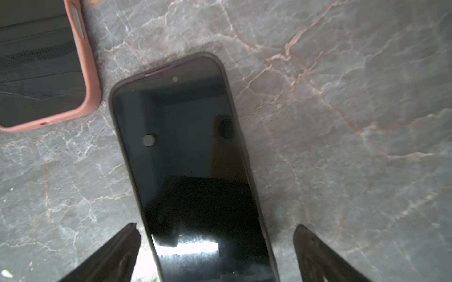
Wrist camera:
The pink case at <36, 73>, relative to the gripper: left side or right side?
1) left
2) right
1) left
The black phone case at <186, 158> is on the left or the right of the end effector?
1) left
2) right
1) left
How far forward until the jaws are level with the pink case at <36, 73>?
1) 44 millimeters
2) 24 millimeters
1) 44 millimeters
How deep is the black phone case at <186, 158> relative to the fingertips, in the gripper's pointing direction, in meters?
0.021 meters.
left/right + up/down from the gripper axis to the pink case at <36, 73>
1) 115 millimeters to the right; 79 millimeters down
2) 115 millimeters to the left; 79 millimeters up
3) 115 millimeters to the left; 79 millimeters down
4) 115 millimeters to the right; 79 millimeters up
2) 115 millimeters to the left; 79 millimeters up
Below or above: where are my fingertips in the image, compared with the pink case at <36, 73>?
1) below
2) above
1) below
